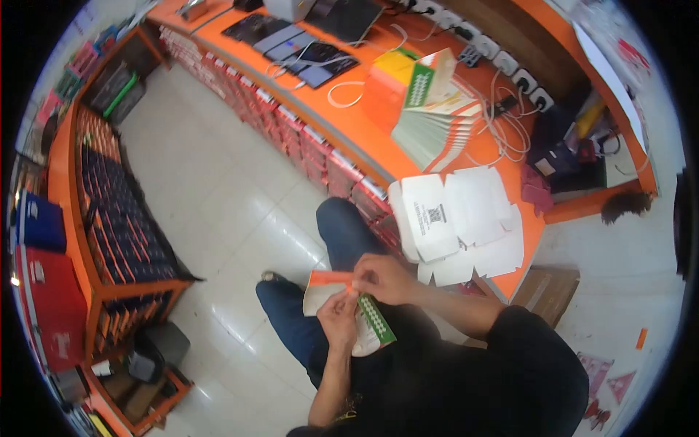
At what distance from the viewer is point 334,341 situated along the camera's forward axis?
1.222 ft

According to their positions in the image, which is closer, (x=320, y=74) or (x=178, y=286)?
(x=320, y=74)

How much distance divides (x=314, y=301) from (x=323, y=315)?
0.060 metres

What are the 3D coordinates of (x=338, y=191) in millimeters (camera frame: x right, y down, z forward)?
(-41, -121, 815)

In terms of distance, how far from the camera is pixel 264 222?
1269mm

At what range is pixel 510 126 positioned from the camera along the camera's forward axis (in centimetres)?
51.8

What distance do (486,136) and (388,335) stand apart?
1.802 ft

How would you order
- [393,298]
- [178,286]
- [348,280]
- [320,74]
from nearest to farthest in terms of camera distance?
[393,298] → [348,280] → [320,74] → [178,286]

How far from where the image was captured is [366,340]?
0.422 m

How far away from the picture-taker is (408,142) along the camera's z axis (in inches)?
16.99

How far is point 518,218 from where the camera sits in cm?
46.6

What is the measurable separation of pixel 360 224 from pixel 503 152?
46.5 cm

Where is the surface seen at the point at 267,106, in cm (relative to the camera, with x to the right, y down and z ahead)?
(-27.8, -39.7, 64.1)

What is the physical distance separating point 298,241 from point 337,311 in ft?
2.840

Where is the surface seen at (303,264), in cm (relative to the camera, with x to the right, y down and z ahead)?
(-26.4, 22.6, 124.3)

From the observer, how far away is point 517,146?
0.502 m

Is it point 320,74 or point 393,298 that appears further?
point 320,74

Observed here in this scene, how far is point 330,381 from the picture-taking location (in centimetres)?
35.0

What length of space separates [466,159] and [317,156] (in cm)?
44.3

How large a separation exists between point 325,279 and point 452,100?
16.13 inches

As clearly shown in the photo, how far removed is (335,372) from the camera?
35.4 cm

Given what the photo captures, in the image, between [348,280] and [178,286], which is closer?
[348,280]

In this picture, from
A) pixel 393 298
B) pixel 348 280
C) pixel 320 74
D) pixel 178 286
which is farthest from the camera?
pixel 178 286
